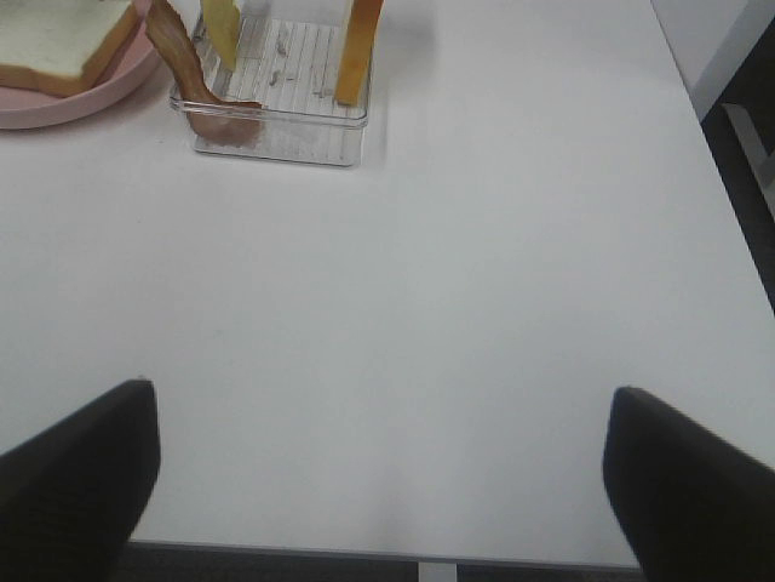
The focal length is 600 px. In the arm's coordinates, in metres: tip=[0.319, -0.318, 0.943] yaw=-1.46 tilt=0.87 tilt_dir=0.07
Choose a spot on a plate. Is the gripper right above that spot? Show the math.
Plate: pixel (26, 109)
Spot straight below the gripper: (356, 535)
Gap right in the image ~ -0.225 m
Gap up in the image ~ 0.263 m
Image right, in the arm's axes = (cos(yaw), sin(yaw)) = (cos(-1.46), sin(-1.46)) = (0.111, -0.994)
Image up, in the arm's axes = (-sin(yaw), cos(yaw)) = (0.994, 0.111)
Move = gap right * image right + gap up * image up = -0.225 * (0.111, -0.994) + 0.263 * (0.994, 0.111) = (0.236, 0.253) m
New position = tip + move = (0.319, -0.318) + (0.236, 0.253) = (0.555, -0.065) m
Distance to move = sqrt(0.236**2 + 0.253**2) = 0.346 m
Lined up (within 0.02 m)? 0.346 >= 0.02, so no
